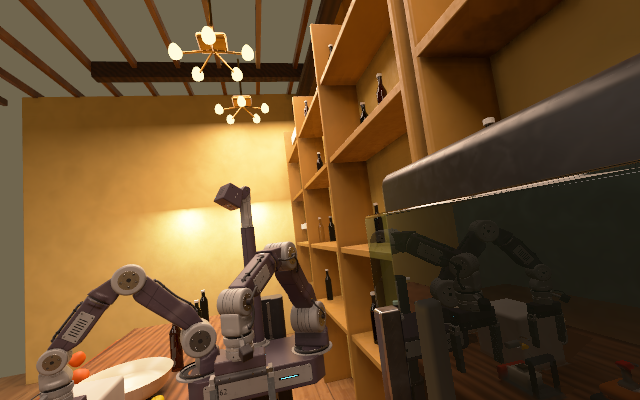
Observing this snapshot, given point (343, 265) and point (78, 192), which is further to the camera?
point (78, 192)

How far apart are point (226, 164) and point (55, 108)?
2630 millimetres

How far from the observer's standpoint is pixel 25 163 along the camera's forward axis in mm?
4302

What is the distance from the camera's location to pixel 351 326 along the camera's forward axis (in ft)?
6.650

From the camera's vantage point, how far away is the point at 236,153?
16.257 ft

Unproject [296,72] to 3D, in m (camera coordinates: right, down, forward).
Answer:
(-0.358, -1.941, 4.475)

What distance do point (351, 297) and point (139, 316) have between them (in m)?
3.846

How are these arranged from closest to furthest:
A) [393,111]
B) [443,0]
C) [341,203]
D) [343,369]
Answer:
[443,0], [393,111], [341,203], [343,369]

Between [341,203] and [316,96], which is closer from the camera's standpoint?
[341,203]

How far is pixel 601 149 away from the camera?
273 mm

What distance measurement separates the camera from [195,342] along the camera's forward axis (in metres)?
0.925

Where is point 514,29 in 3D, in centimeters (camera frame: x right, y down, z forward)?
(58.3, -51.1, 88.1)

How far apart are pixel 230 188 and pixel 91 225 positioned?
14.793 ft

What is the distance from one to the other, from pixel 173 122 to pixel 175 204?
1352 mm

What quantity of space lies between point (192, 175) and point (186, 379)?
169.31 inches

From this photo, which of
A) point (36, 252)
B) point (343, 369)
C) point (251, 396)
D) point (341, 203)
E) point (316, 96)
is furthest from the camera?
point (36, 252)

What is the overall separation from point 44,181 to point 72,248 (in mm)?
1075

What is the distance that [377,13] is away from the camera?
4.998 feet

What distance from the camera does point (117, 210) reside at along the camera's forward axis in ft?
14.679

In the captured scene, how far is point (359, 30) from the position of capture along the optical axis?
5.378 feet

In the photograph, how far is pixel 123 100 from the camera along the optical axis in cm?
469.1

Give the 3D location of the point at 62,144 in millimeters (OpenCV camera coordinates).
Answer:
(-3884, -837, 4433)

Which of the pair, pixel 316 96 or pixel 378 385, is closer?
pixel 378 385
